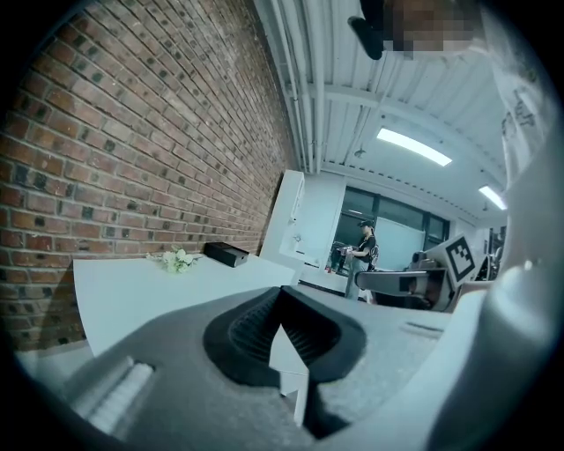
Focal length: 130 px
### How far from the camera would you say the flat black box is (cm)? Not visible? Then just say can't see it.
about 80 centimetres

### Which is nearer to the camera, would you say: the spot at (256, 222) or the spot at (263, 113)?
the spot at (263, 113)

